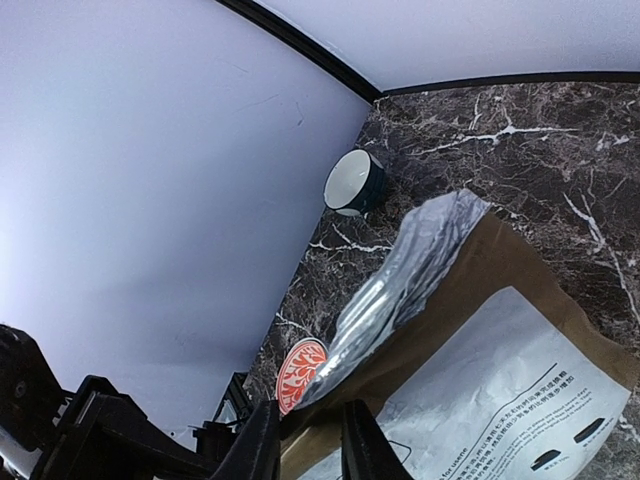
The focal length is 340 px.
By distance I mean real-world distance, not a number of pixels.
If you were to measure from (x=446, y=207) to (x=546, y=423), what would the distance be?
4.73 inches

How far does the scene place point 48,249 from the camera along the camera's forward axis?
1.641 ft

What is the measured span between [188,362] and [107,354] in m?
0.178

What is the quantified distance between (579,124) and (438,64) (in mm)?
285

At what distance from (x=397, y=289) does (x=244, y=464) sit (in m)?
0.052

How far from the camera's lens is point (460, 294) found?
0.278ft

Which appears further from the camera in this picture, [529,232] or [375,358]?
[529,232]

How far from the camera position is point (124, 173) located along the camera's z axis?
0.546 m

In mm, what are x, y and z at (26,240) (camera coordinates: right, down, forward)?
(-518, 0, 475)

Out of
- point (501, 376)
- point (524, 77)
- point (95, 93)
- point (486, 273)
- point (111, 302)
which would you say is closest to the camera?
point (486, 273)

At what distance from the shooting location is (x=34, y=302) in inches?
19.65

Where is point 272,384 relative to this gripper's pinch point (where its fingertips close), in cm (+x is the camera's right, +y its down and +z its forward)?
(-7.5, 22.8, 53.2)

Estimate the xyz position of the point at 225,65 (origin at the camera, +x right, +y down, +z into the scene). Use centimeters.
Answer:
(-16.5, -33.7, 58.8)

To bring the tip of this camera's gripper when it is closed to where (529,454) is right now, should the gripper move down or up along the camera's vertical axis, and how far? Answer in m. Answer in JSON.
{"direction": "down", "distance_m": 0.051}

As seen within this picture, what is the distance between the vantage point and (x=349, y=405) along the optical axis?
0.088m

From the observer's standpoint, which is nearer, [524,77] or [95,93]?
[524,77]

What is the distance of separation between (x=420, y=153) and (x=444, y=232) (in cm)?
49.6

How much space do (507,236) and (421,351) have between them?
0.041 metres

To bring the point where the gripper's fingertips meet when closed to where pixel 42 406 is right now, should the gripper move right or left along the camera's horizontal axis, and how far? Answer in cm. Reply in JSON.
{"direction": "left", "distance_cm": 11.0}

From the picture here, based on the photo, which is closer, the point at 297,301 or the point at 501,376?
the point at 501,376

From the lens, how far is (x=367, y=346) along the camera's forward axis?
0.082 meters

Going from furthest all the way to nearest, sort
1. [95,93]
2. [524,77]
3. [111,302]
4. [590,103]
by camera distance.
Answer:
[111,302]
[95,93]
[524,77]
[590,103]

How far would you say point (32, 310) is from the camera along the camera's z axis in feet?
1.637

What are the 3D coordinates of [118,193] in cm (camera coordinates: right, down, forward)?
(-34.7, -8.5, 54.9)

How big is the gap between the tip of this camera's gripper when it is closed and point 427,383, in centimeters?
3.9

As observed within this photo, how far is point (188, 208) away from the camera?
2.028 ft

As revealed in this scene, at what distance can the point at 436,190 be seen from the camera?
0.477m
